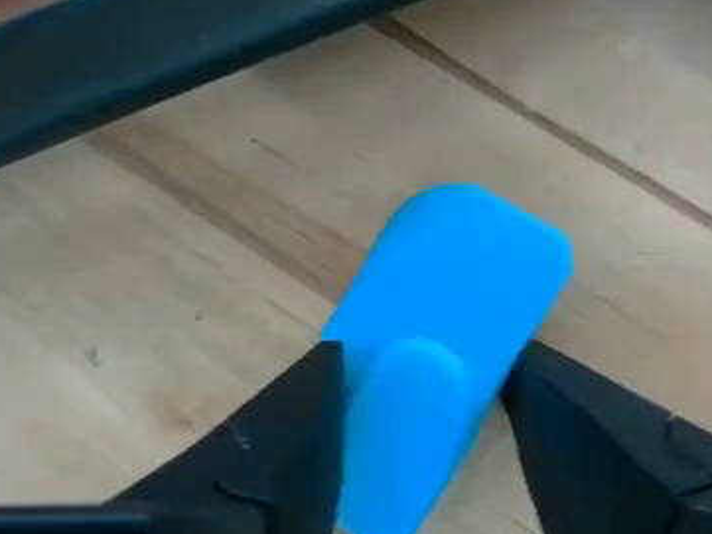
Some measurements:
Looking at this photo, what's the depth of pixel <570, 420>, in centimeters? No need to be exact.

About 8 cm

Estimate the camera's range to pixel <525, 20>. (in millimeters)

About 77 mm

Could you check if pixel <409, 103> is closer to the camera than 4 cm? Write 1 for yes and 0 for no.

0

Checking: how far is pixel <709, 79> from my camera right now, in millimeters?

About 75 mm

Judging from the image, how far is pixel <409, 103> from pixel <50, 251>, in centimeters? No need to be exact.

About 5 cm

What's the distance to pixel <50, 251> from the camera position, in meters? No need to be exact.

About 0.08 m

